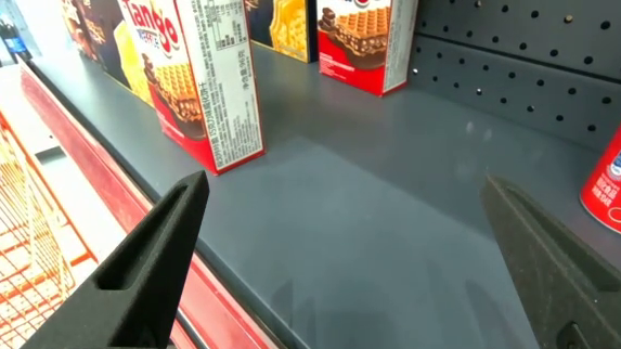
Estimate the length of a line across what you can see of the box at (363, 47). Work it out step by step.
Real size ≈ 10.7 cm
Endpoints: (319, 47), (410, 47)
Size in the image = 410 − 319 = 91 px
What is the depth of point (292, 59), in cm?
48.7
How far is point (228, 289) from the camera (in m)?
0.217
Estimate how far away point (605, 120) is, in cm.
31.4
